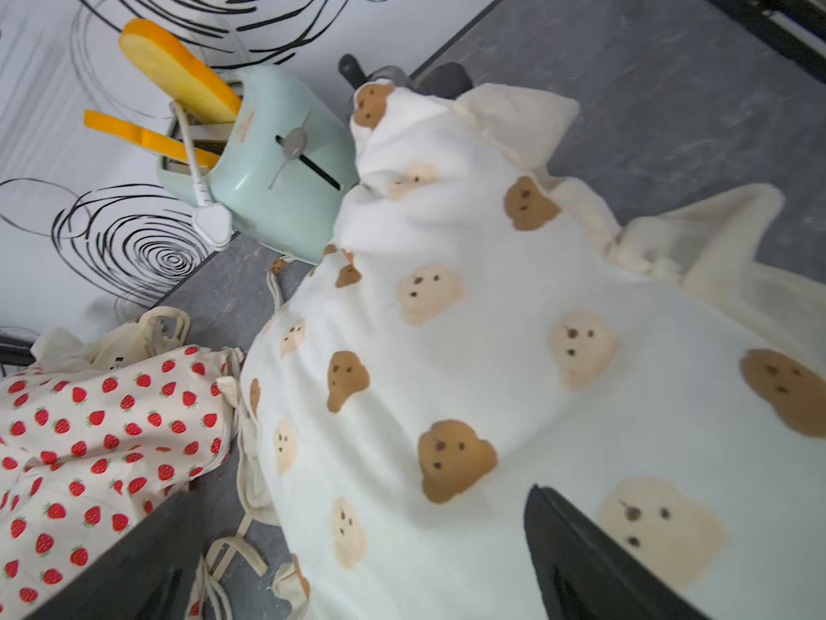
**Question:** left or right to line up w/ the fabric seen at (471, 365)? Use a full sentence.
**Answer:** For alignment with the fabric seen at (471, 365), the direction of travel is right.

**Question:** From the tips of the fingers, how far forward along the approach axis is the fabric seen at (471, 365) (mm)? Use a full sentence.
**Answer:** Along the tool axis, the fabric seen at (471, 365) sits beyond the tool tip by 86 mm.

